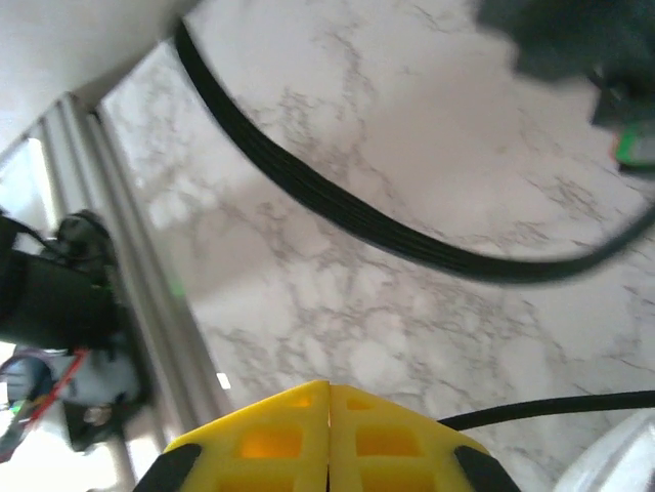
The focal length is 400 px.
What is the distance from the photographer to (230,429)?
0.228ft

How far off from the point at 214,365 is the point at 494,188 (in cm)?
19.6

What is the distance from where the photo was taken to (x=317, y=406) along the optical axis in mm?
78

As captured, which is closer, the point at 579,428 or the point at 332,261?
the point at 579,428

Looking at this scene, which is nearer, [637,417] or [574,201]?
[637,417]

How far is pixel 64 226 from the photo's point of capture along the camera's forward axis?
0.352 meters

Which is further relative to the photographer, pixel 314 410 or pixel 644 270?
pixel 644 270

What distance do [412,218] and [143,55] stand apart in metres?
0.447

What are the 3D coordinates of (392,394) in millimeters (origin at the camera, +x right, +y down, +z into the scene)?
(33, 72, 201)

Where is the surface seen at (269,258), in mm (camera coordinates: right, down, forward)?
(-38, 6, 263)

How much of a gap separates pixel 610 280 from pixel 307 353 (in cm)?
15.3

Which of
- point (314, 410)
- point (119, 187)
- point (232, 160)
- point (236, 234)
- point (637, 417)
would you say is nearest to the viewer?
point (314, 410)

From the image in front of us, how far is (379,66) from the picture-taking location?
283 millimetres

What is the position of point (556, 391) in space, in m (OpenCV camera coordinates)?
(0.099, 0.061, 0.172)

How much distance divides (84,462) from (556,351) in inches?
11.76

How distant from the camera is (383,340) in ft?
0.696

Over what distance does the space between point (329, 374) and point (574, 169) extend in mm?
165

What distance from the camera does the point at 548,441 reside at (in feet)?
0.548

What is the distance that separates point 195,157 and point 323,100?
11.9 cm

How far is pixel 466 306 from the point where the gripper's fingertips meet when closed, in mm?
128

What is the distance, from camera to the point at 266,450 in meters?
0.074

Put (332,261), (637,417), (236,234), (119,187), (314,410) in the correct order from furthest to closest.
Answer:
(119,187)
(236,234)
(332,261)
(637,417)
(314,410)

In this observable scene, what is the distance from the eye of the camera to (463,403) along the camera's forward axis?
18.6 cm

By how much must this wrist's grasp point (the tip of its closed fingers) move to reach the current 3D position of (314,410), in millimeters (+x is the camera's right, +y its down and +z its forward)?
(-3, -5, -17)

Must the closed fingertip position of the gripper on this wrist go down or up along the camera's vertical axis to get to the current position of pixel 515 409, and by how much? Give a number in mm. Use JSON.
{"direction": "down", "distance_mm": 34}

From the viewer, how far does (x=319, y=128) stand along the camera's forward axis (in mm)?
286

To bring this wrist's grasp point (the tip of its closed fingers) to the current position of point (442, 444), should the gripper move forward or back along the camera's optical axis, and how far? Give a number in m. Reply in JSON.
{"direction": "back", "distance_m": 0.028}
